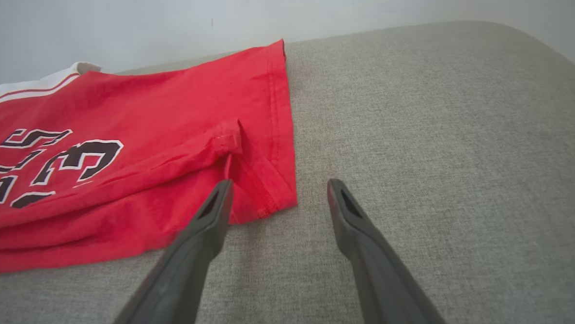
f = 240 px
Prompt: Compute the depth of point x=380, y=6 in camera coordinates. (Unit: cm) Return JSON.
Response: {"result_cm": 41.0}

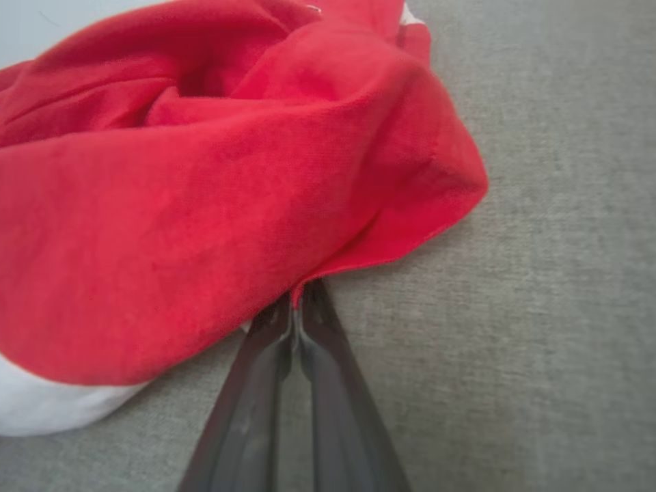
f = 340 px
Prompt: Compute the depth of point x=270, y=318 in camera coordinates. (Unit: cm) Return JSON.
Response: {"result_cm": 8.5}

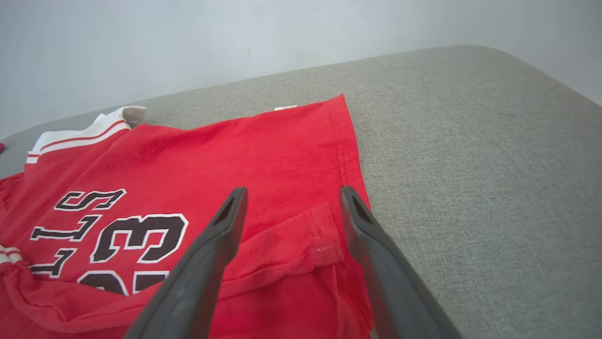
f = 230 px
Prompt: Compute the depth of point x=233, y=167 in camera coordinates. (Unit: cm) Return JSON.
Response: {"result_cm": 21.4}

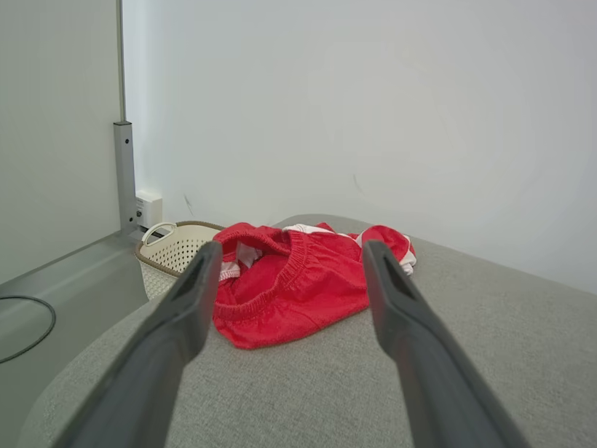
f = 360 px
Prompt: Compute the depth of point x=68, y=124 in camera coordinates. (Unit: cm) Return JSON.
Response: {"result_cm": 71.1}

